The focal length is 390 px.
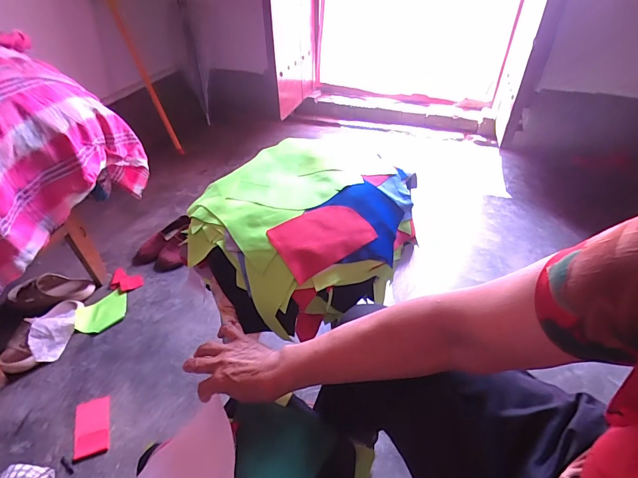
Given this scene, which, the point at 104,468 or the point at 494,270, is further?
the point at 494,270

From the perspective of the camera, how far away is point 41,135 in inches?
29.77

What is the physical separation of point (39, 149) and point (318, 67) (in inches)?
72.69

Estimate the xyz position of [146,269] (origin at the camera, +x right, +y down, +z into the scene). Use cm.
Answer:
(-53.2, 9.4, 119.0)

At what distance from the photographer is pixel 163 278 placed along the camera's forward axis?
1155 mm

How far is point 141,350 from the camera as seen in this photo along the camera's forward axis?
3.184 feet

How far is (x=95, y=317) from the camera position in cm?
104.5

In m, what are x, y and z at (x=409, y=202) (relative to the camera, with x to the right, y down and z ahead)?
(0.159, -0.064, 0.673)

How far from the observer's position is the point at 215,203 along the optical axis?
604 millimetres

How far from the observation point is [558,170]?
1554 millimetres

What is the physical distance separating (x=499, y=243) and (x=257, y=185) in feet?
3.106

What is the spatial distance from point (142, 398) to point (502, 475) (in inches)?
30.73

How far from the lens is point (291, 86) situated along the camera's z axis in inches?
82.68

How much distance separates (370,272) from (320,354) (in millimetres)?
184

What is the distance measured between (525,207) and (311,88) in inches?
52.96

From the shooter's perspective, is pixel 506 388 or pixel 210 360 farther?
pixel 210 360

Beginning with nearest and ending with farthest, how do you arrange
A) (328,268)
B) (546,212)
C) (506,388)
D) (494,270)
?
(506,388)
(328,268)
(494,270)
(546,212)

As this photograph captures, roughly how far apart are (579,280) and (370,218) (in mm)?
368

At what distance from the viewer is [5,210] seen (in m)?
0.697

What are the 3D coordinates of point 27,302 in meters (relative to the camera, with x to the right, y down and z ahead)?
(-0.799, 0.174, 1.057)

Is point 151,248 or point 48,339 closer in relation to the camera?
point 48,339

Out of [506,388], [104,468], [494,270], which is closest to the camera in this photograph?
[506,388]

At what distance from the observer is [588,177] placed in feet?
4.920
